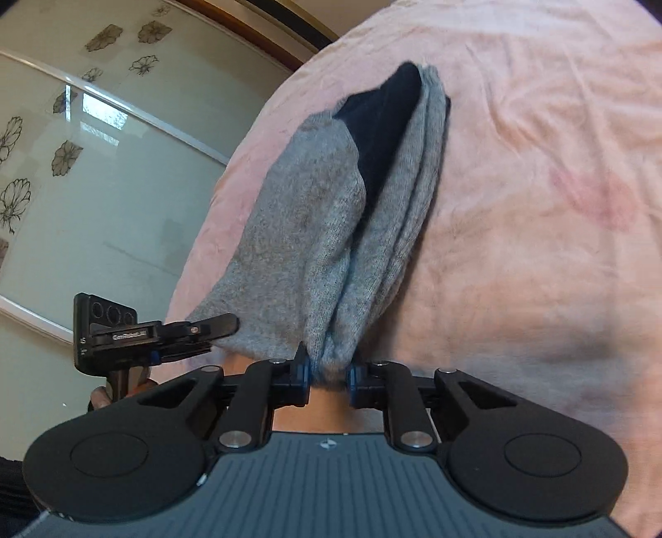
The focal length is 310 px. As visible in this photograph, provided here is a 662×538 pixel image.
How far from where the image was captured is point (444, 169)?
7.24 inches

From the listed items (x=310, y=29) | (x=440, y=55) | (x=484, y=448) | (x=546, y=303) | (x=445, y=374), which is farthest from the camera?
(x=310, y=29)

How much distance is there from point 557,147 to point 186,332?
0.298 metres

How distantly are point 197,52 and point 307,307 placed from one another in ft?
4.756

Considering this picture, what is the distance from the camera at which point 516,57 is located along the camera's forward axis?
0.162 metres

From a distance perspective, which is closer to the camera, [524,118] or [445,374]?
[445,374]

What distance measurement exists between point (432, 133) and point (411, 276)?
99mm

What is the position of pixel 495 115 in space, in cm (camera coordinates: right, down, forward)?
(11.4, -11.1, 16.6)

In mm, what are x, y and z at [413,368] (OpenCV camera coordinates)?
(43, 46, 146)

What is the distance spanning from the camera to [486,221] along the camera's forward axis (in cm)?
14.9

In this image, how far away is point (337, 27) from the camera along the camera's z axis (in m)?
1.040

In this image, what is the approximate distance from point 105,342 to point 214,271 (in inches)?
10.42

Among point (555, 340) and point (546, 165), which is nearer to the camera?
point (555, 340)

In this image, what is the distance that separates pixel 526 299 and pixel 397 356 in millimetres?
72

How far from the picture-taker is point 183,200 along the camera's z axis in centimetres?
91.3

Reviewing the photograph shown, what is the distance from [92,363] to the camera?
8.80 inches

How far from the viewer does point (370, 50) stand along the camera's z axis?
1.260 feet

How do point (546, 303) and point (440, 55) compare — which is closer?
point (546, 303)

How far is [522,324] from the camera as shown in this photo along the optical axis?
0.380ft

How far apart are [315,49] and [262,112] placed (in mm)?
598

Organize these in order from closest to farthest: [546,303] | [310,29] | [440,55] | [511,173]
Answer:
[546,303]
[511,173]
[440,55]
[310,29]

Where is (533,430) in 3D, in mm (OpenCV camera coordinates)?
(47, 35, 52)

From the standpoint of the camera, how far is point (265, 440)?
0.058 meters
